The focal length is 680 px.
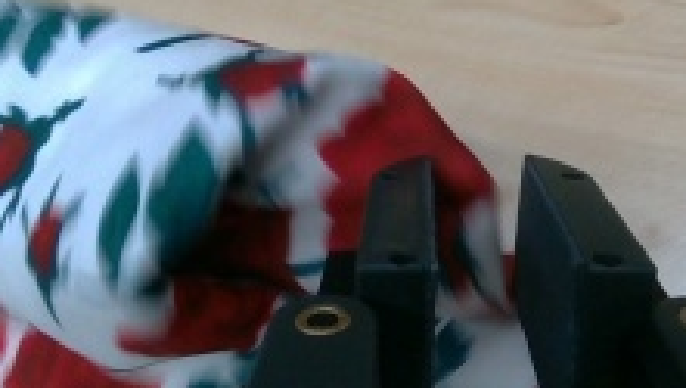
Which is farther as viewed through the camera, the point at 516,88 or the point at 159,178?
the point at 516,88

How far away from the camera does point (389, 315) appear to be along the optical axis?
76 mm

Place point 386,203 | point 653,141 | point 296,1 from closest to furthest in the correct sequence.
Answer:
1. point 386,203
2. point 653,141
3. point 296,1

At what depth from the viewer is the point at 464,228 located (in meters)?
0.119

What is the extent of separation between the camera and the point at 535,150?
15.6cm

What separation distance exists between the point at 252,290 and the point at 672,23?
0.123m

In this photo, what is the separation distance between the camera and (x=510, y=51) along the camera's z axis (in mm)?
170

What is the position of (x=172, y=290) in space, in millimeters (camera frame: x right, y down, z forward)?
(-29, 17, 121)

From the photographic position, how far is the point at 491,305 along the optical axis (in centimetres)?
12.6

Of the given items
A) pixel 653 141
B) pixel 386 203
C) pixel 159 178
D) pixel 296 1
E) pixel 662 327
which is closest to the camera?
pixel 662 327

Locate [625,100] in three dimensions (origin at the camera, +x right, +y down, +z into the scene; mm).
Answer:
(69, -23, 157)

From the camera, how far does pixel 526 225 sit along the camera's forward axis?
101 millimetres

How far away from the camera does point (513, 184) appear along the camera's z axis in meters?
0.153

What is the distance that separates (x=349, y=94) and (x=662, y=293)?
6.2 centimetres

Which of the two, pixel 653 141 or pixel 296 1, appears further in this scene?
pixel 296 1

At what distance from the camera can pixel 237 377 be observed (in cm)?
12.6

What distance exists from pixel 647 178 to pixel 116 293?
0.374 ft

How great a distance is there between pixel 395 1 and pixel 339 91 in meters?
0.079

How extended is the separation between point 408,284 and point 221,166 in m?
0.045

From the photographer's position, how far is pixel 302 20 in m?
0.188

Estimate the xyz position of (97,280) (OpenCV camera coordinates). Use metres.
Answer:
(-0.046, 0.016, 0.133)

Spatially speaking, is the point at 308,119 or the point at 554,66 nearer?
the point at 308,119

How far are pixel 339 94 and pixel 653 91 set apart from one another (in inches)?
3.41
